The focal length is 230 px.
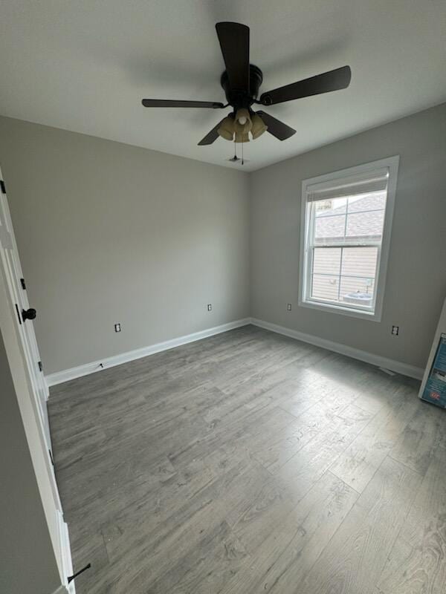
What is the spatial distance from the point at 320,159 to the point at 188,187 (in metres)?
1.76

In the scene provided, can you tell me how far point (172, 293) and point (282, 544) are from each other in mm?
2730

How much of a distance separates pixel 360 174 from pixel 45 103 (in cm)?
311

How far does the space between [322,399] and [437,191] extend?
223 cm

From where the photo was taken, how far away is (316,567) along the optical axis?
1.05m

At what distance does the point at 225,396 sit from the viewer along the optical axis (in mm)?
2287

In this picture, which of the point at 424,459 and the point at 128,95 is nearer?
the point at 424,459

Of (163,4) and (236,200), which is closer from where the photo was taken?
(163,4)

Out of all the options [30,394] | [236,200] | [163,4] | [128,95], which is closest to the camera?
[30,394]

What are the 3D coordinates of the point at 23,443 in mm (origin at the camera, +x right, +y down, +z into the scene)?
(-645, 475, 757)

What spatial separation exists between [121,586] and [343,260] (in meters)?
3.29

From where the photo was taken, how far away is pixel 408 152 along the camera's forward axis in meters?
2.31

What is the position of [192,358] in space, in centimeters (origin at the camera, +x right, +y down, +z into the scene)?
(-40, 81, 308)

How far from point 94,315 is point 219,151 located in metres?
2.54

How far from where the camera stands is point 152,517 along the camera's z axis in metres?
1.27

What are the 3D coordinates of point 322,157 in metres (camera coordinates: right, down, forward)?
(1.26, -1.76, 2.96)

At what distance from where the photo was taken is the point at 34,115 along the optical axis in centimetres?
208

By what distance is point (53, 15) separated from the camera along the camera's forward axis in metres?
1.21

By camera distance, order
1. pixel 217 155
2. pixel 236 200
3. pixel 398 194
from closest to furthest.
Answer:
pixel 398 194 < pixel 217 155 < pixel 236 200

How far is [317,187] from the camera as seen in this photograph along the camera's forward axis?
121 inches

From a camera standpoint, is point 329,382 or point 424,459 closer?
point 424,459

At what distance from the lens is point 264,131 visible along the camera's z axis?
1.69m

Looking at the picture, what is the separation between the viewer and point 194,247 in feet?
11.3
